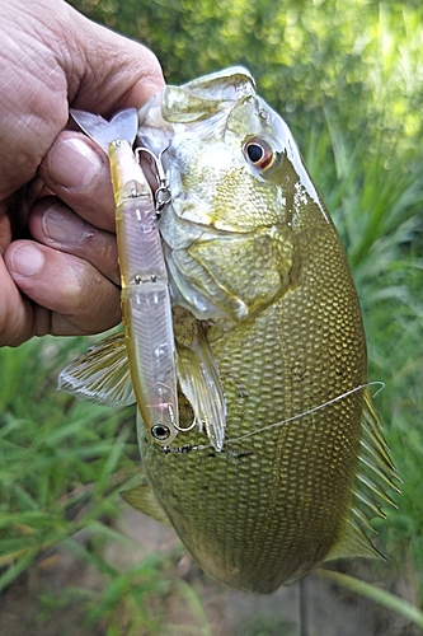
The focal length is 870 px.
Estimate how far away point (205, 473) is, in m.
0.320
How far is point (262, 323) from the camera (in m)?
0.307
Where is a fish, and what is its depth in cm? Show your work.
Position in the image: (250, 350)
Opposite edges: (216, 71), (285, 583)
Size in pixels = sqrt((285 - 216)^2 + (583 - 71)^2) = 517 px
True size: about 18.4 cm
Depth = focal length * true size / size in pixels = 870 * 18.4 / 517 = 31.0 cm
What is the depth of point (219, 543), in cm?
33.4
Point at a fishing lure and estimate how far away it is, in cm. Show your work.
Position in the image: (139, 276)
Opposite edges: (123, 111), (159, 442)
Size in pixels = sqrt((159 - 123)^2 + (442 - 111)^2) = 333 px
True size: about 10.7 cm
Depth = focal length * true size / size in pixels = 870 * 10.7 / 333 = 28.0 cm
